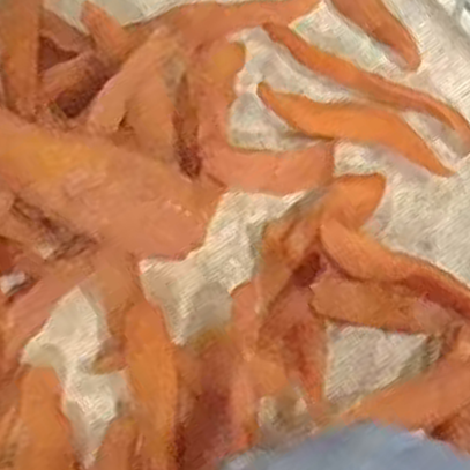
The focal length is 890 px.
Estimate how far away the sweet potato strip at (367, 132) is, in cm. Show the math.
Edge pixels: (259, 98), (435, 151)
Real span ~ 10.4 cm
Span in the image = sqrt((435 - 259)**2 + (151 - 98)**2) = 184 px
Depth = focal length * real span / span in the image = 890 * 10.4 / 184 = 50.3 cm
